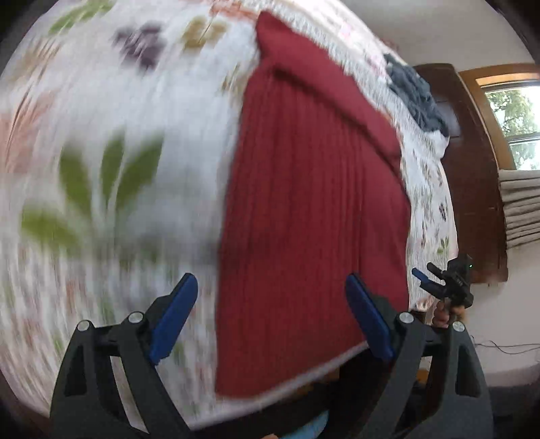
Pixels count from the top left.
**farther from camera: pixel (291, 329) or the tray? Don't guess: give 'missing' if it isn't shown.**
missing

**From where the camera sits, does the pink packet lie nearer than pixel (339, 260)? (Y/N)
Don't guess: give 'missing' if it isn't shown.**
missing

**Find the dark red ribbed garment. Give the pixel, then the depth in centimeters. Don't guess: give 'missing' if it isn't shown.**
(314, 209), 23 centimetres

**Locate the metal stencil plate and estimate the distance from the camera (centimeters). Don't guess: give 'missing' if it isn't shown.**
missing

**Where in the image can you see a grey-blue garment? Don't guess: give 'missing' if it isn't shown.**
(415, 95)

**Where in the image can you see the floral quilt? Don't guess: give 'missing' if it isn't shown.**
(111, 111)

